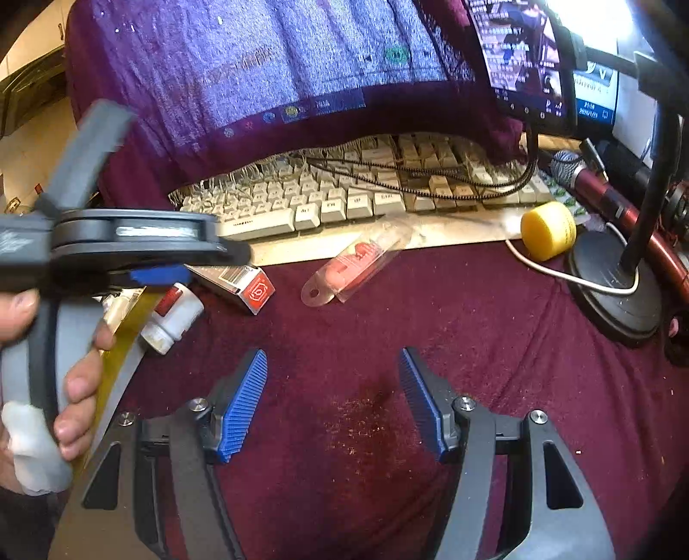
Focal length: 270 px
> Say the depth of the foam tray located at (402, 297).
I'd need a view that shows the foam tray, and this one doesn't.
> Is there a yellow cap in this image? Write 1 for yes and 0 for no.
1
